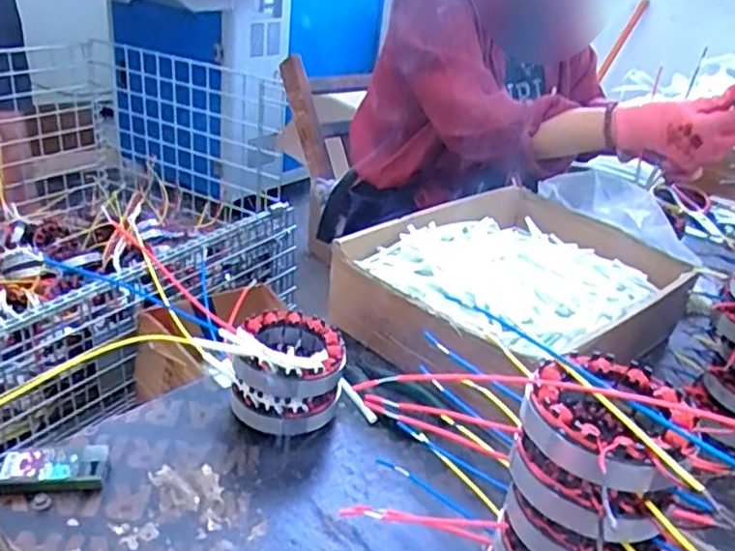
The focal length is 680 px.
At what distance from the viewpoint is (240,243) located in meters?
1.333

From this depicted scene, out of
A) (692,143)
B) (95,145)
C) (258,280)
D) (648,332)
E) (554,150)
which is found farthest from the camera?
(95,145)

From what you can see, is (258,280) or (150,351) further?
(258,280)

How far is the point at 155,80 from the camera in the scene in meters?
1.460

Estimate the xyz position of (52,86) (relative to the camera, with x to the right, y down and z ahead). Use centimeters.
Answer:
(-74.6, -44.8, 160.6)

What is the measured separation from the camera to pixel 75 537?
42.8 centimetres

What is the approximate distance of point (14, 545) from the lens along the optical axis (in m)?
0.419

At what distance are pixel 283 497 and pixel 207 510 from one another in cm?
5.3

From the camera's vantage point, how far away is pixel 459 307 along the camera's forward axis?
0.575 metres

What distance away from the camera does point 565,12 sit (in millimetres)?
1045

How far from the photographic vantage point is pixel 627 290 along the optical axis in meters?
0.699

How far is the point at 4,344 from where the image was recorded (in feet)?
3.315

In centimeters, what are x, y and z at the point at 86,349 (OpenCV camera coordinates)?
(-47.3, 12.5, 113.9)

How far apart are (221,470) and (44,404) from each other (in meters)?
0.715

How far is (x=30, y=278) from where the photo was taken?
1241mm

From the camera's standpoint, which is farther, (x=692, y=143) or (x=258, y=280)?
(x=258, y=280)

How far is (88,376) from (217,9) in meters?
1.150

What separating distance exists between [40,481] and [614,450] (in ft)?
1.215

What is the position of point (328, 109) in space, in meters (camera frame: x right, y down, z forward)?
(-0.079, -0.336, 1.372)

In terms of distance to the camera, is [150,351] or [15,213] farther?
[15,213]

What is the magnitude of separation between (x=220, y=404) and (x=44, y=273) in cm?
83.3

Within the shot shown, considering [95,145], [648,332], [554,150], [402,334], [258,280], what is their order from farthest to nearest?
[95,145], [258,280], [554,150], [648,332], [402,334]

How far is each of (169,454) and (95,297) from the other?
67.3 centimetres
